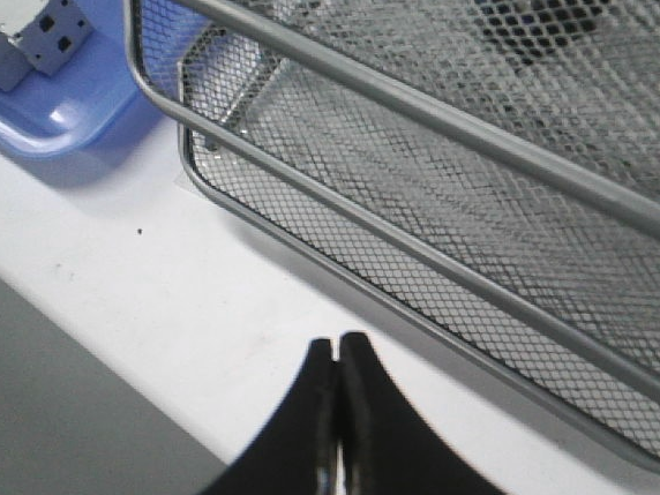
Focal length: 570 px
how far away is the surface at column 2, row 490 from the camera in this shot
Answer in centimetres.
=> 99.6
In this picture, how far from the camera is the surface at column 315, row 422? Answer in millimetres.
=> 81
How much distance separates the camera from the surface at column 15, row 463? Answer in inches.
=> 39.8
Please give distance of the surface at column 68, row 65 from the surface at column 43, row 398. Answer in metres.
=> 0.901
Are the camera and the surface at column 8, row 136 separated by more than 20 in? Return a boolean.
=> False
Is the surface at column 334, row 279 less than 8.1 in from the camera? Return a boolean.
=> False
